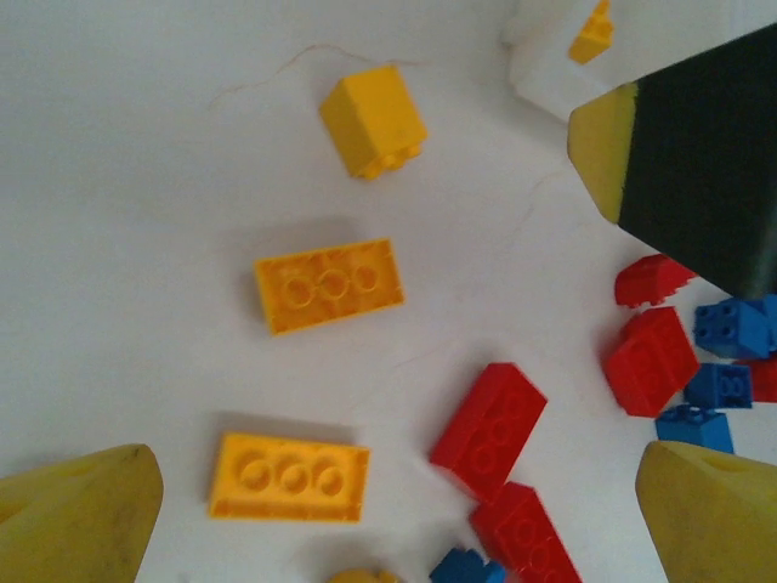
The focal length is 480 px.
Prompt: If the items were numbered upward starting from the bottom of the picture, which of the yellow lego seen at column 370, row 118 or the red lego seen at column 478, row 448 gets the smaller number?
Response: the red lego

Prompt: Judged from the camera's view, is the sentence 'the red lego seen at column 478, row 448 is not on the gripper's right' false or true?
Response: false

